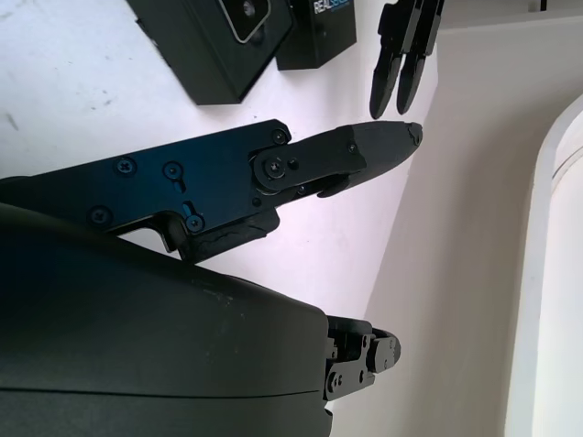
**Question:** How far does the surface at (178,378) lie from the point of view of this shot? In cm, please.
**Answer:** About 6.2 centimetres.

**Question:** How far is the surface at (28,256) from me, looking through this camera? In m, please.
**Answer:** About 0.048 metres.

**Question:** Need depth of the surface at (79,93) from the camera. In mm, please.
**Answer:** About 165 millimetres.

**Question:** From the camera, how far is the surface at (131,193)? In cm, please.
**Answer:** About 7.1 centimetres.

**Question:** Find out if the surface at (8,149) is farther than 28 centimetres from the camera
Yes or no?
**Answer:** No.

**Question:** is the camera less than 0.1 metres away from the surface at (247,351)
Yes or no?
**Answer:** Yes.

